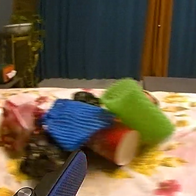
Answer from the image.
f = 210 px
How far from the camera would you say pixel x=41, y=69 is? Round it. ~325 centimetres
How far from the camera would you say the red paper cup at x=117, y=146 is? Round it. ~25 centimetres
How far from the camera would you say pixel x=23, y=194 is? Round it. ~8 centimetres
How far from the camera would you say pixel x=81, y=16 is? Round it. ~291 centimetres
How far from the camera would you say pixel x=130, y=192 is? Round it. ~22 centimetres
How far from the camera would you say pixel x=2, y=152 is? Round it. ~31 centimetres
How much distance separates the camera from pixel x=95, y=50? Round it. ~305 centimetres
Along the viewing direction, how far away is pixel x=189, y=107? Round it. ~40 centimetres
